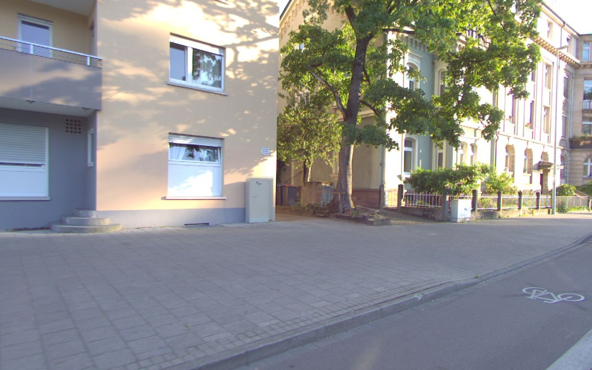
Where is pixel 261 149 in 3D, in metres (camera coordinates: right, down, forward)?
(-1.17, -1.15, 12.66)

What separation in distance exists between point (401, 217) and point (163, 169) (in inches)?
387

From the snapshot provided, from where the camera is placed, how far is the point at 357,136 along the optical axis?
43.3 feet

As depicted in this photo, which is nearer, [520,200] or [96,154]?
[96,154]

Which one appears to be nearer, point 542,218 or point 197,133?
point 197,133

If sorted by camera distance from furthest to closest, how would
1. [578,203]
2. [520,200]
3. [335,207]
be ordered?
[578,203] > [520,200] > [335,207]

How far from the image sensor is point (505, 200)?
1938 centimetres

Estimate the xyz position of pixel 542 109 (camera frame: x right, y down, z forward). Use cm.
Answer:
(2072, -608, 3141)

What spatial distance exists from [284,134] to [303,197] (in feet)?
9.46

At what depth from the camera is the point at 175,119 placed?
10.9 meters

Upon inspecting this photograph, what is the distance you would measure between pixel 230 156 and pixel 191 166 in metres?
1.29

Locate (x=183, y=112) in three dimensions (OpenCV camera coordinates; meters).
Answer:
(-3.31, -2.04, 11.01)

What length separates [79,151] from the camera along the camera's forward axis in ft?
34.8

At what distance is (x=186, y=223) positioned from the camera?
11150mm

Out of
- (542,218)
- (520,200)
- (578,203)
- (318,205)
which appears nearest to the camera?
(318,205)

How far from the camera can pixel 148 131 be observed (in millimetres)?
10393

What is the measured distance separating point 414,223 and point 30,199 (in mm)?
12508

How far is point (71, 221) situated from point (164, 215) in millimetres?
2312

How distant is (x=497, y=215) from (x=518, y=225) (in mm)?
3889

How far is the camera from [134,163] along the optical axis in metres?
10.2

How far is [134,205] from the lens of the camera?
33.5 feet

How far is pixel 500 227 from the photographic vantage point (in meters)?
14.3

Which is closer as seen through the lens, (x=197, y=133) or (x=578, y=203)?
(x=197, y=133)
